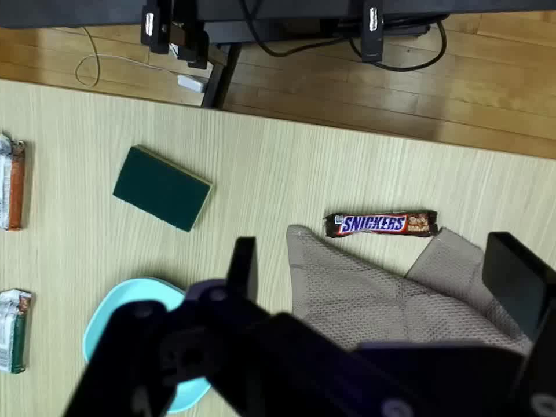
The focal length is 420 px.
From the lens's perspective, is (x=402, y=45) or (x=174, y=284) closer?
(x=174, y=284)

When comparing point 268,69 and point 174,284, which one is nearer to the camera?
point 174,284

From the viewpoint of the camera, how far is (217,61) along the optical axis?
1180 millimetres

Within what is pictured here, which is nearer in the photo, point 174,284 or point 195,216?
point 195,216

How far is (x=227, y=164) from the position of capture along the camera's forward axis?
0.538 m

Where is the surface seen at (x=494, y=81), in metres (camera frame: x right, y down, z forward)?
(0.606, -0.356, 1.162)

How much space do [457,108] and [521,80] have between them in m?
0.182

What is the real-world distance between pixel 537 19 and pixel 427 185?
916mm

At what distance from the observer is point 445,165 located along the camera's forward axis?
0.506 m

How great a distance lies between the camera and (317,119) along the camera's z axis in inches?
49.31

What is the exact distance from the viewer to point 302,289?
57.0 centimetres

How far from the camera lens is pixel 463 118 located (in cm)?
119.9

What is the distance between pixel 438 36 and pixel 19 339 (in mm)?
1176

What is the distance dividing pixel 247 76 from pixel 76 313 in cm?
85.2

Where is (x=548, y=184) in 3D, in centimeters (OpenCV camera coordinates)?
(32.5, -2.9, 49.7)

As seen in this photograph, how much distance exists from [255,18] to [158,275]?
36.0 centimetres

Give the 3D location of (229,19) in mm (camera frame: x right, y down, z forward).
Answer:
(-49, -191, 426)

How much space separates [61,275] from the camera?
608 mm

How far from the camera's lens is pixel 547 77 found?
1141 mm

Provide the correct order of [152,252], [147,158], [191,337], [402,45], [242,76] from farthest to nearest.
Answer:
[242,76]
[402,45]
[152,252]
[147,158]
[191,337]

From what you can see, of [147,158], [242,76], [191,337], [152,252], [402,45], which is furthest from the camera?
[242,76]

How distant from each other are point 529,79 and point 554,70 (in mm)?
68

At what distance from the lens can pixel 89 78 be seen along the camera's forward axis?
50.75 inches
